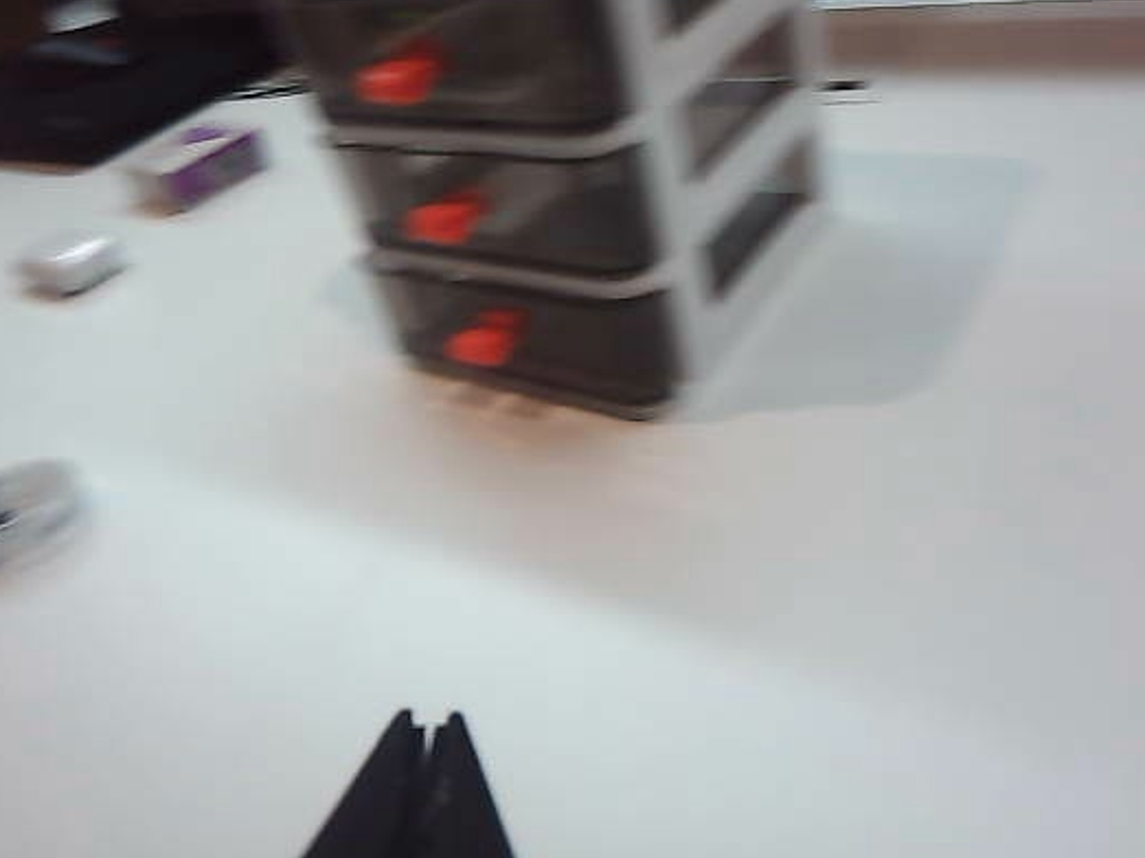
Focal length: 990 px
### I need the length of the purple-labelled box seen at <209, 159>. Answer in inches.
Approximately 3.1 inches

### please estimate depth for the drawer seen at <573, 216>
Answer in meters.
Approximately 0.311 meters

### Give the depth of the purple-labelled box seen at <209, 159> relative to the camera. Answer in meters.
Approximately 0.609 meters

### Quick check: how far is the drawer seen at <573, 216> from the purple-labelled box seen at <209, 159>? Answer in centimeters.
Approximately 37.2 centimeters

